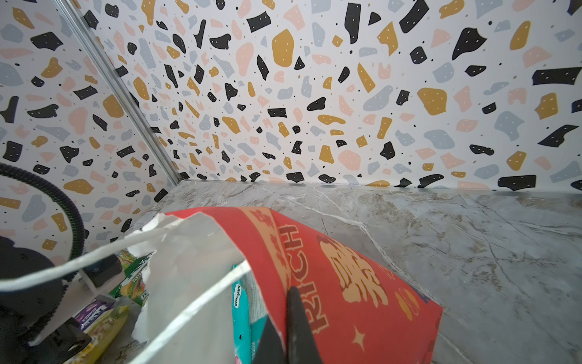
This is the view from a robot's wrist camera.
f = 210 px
Estimate the camera's range to the spot at (117, 161). In centimetres, please. Don't use digits. Answer: Sixty-seven centimetres
How much distance separates the camera from the spot at (121, 147) in centimetres? Don't use digits. Answer: Sixty-eight centimetres
Let me know the depth of the spot at (526, 154). In centimetres, please. Don't use digits. Answer: Forty-one centimetres
